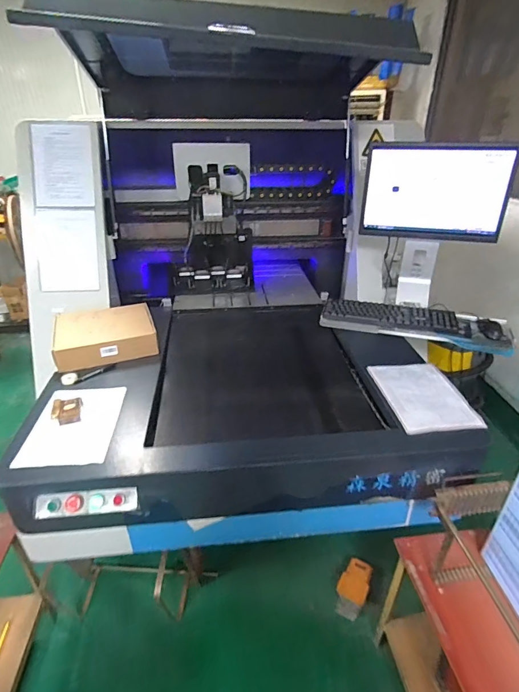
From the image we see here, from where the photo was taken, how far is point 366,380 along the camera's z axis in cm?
127.7

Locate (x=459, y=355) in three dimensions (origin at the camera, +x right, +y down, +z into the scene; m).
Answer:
(1.047, 0.052, 2.033)

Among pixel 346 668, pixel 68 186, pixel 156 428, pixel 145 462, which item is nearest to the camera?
pixel 145 462

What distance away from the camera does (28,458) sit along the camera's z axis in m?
0.94

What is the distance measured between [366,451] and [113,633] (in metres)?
1.13

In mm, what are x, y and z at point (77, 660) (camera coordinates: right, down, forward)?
(-597, 1035, 1278)

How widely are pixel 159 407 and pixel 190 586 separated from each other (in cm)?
78.6

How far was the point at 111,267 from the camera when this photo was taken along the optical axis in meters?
1.64

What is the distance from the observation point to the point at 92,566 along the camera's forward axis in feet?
5.02

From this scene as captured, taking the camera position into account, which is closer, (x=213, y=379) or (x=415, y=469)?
(x=415, y=469)

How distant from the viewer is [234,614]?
4.766ft

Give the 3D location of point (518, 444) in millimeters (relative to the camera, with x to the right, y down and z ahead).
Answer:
(1400, 533, 2107)

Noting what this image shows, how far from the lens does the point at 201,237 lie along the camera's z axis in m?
1.73

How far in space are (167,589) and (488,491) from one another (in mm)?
1158

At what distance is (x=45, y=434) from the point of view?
100.6 cm

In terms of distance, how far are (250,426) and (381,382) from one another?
0.44 meters

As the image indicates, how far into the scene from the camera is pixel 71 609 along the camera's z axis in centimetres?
142.2

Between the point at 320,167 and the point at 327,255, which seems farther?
the point at 327,255

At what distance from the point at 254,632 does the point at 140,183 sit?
2176 millimetres

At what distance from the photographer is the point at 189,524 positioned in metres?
1.01

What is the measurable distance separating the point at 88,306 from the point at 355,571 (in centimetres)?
144.9

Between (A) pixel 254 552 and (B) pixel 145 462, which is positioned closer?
(B) pixel 145 462

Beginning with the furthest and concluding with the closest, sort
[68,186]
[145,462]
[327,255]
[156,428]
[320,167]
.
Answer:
[327,255] → [320,167] → [68,186] → [156,428] → [145,462]
